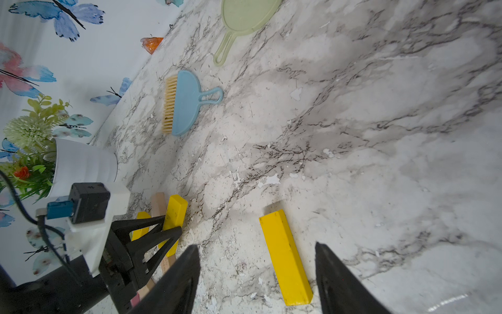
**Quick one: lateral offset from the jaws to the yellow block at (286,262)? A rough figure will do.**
Right 4 centimeters.

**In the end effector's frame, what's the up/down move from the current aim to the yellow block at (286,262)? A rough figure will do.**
Down 10 centimeters.

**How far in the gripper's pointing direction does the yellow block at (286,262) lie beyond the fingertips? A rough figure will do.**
Approximately 6 centimeters.

